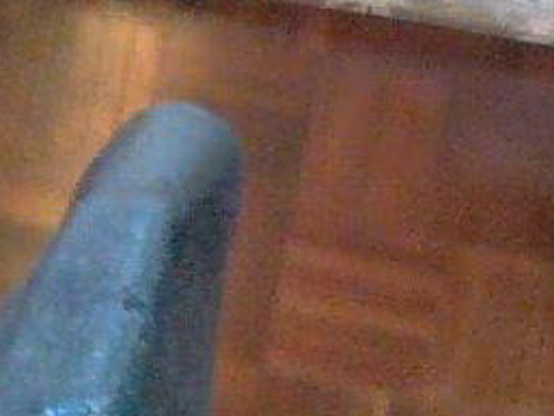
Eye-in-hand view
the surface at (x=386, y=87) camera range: 68.6 centimeters.
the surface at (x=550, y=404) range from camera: 70.0 centimeters.
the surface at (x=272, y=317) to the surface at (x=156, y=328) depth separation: 66.5 centimeters.
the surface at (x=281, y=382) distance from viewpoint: 73.8 centimeters.
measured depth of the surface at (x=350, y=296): 71.8 centimeters.
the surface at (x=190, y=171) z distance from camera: 8.2 centimeters.
